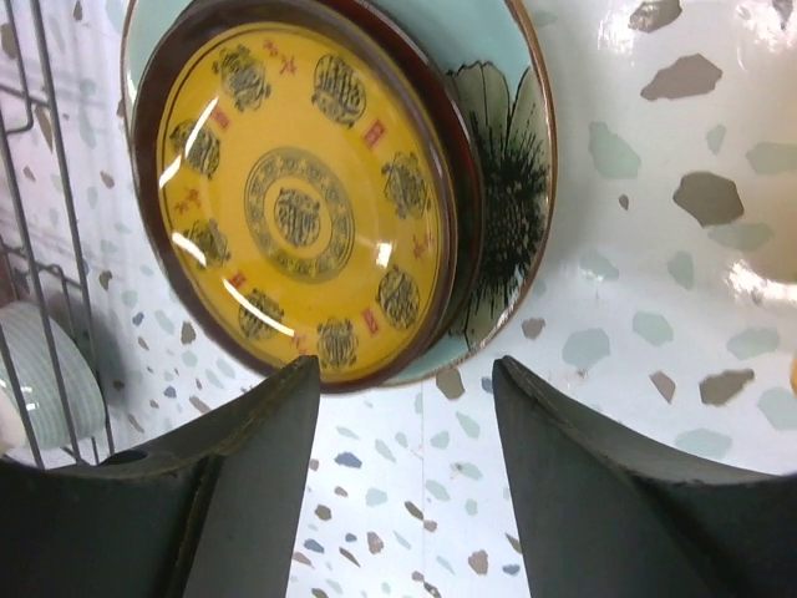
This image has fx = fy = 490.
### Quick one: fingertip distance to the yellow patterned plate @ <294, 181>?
around 0.090 m

